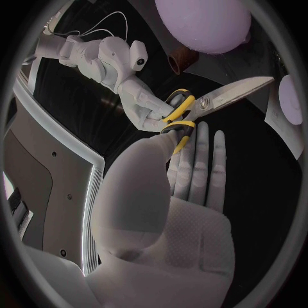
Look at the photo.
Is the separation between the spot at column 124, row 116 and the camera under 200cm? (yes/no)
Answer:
Yes.
